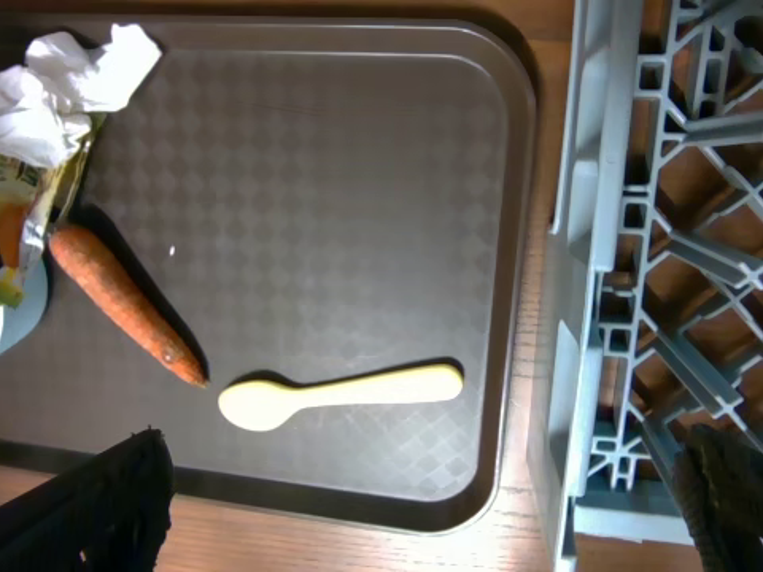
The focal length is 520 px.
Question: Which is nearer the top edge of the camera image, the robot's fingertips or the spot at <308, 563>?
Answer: the robot's fingertips

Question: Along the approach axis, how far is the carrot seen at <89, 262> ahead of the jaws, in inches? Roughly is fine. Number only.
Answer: 8

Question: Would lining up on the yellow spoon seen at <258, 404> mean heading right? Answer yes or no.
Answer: no

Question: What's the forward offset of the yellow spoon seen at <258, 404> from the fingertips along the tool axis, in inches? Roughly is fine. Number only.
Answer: 8

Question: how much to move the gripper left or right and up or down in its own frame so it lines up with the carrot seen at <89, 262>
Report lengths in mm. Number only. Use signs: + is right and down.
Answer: -194, 44

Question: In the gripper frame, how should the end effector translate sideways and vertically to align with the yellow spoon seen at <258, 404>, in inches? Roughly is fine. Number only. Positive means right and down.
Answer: -4, 5

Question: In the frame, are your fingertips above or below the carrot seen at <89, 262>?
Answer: below

